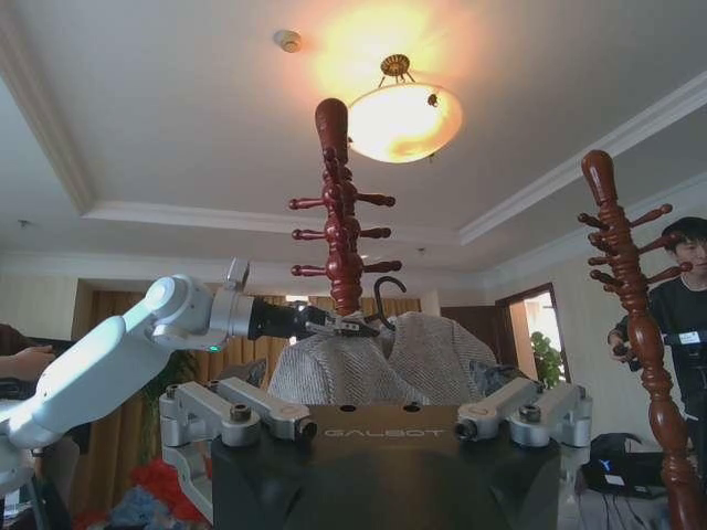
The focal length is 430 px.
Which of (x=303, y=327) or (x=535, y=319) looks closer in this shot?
(x=303, y=327)

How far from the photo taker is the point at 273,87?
7.487ft

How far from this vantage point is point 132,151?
277.8 centimetres

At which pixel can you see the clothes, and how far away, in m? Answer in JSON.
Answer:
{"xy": [376, 364], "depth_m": 0.645}

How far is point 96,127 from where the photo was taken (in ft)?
8.250

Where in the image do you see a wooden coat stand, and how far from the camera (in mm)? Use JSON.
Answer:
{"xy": [339, 211], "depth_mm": 1001}

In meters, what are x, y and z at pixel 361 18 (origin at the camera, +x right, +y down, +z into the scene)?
(0.059, -1.101, 1.886)

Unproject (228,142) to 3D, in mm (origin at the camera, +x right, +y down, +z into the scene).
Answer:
(-763, -797, 2739)

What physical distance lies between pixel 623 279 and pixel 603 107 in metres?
1.798

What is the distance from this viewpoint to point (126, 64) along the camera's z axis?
2078 mm

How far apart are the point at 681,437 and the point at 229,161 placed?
2753 millimetres

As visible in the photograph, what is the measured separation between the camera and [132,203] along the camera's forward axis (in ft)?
11.339

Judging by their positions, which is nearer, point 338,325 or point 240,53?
point 338,325

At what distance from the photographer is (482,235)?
4205 millimetres

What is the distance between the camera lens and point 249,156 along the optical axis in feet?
9.538

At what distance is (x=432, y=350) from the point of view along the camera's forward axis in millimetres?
705

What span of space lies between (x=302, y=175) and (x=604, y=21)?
1991 mm

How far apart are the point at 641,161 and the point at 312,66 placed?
7.856 ft
